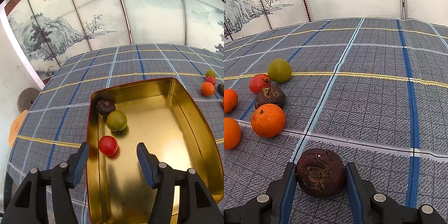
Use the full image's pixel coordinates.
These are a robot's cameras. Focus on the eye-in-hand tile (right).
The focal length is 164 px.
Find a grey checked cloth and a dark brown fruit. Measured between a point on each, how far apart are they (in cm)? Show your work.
Grey checked cloth: pixel (427, 109), depth ≈ 14.9 cm
Dark brown fruit: pixel (321, 176), depth ≈ 10.3 cm
Offset across the image ≈ 12.5 cm
Depth offset = 14.9 − 10.3 = 4.6 cm
Straight-line distance = √(offset across the image² + depth offset²) = √(12.5² + 4.6²) = 13.3 cm
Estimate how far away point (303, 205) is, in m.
0.119
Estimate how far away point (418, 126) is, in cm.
13.9
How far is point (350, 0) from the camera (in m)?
0.614
